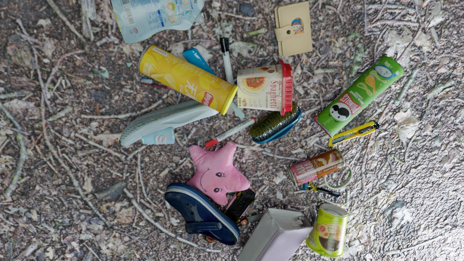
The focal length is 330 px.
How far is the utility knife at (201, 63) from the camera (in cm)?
80.4
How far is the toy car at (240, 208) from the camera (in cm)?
92.7
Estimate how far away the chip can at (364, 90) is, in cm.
83.8
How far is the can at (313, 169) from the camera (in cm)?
90.7
